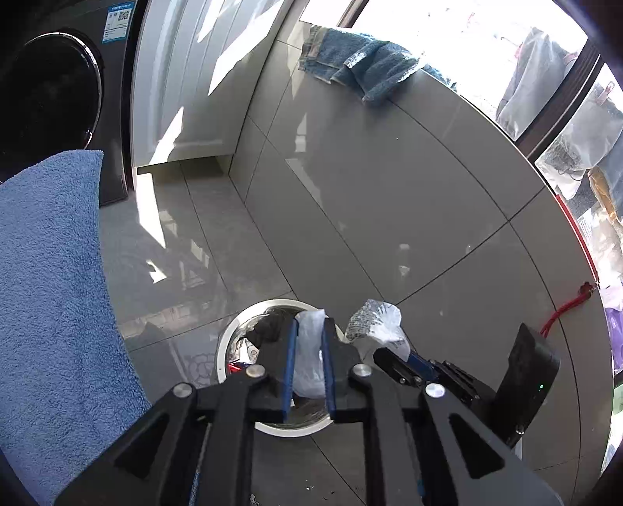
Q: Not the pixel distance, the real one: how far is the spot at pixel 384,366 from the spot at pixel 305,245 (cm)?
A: 49.2cm
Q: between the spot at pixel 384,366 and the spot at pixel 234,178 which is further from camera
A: the spot at pixel 234,178
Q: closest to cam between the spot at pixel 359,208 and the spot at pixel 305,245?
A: the spot at pixel 359,208
